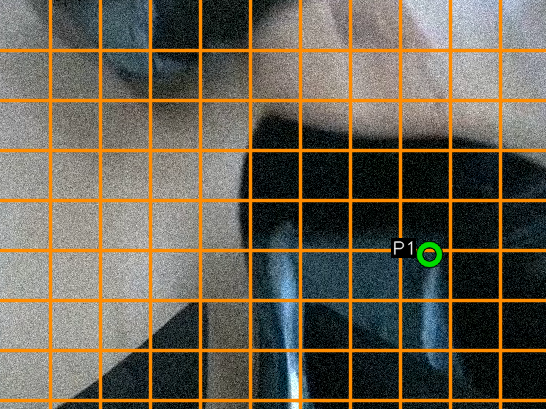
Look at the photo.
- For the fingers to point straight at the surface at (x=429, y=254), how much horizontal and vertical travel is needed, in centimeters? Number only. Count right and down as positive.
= (5.3, -0.5)
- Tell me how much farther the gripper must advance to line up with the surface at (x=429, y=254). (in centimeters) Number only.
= 3.2
